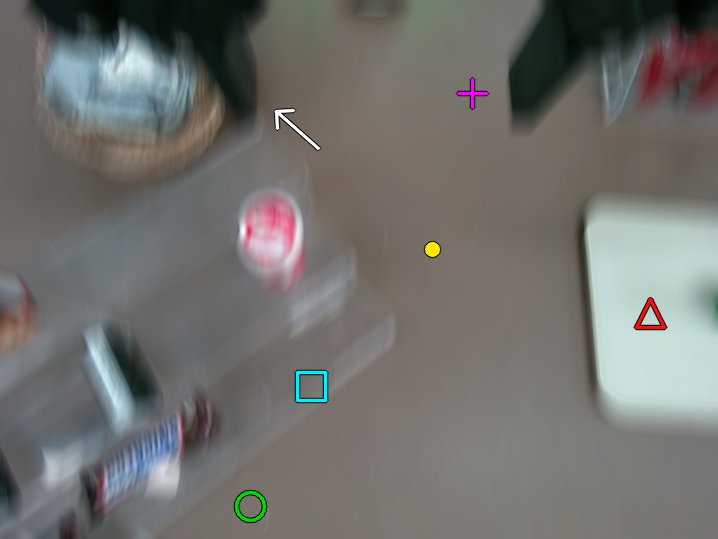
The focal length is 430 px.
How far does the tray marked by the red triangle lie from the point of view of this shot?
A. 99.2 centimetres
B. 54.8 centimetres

B. 54.8 centimetres

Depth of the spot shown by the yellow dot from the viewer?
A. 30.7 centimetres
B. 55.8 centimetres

B. 55.8 centimetres

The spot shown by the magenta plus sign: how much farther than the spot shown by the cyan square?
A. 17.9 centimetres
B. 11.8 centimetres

B. 11.8 centimetres

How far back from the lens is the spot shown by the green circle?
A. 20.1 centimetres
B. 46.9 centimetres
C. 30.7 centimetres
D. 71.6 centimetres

B. 46.9 centimetres

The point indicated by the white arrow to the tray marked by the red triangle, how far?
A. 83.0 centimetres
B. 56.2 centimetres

B. 56.2 centimetres

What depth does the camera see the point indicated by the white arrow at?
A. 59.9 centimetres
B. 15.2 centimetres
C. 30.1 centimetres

A. 59.9 centimetres

